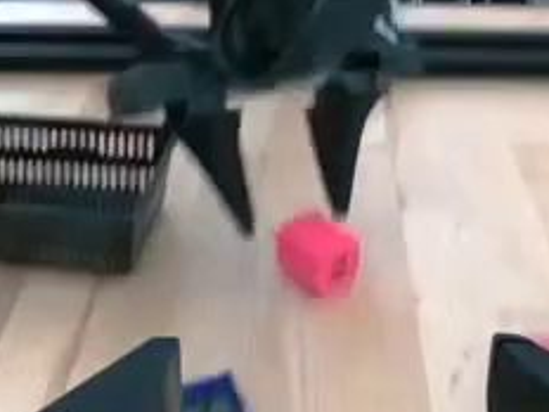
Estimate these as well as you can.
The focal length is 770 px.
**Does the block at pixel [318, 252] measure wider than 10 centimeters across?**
No.

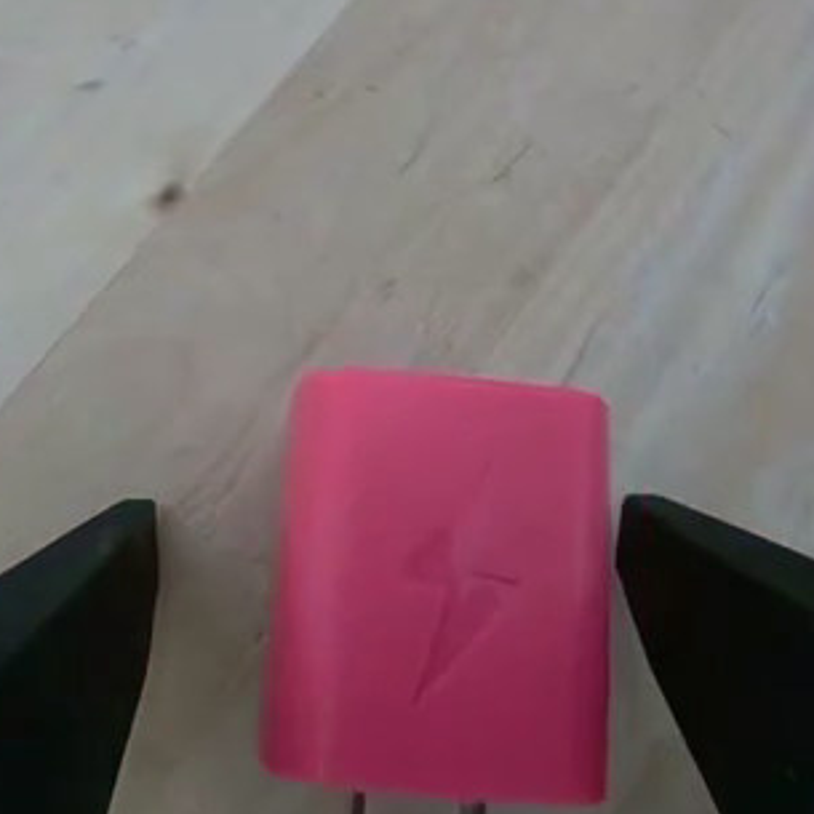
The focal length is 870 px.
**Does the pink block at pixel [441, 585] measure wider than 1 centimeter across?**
Yes.

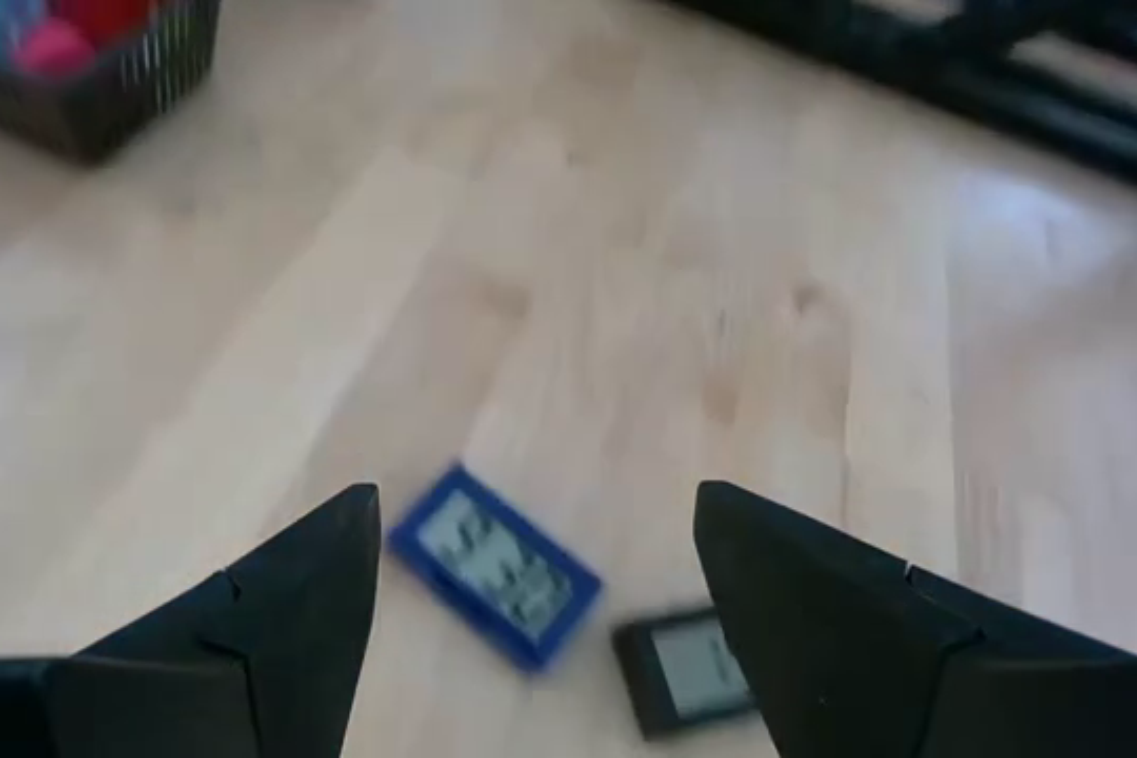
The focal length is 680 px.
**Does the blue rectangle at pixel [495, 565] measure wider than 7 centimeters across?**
No.

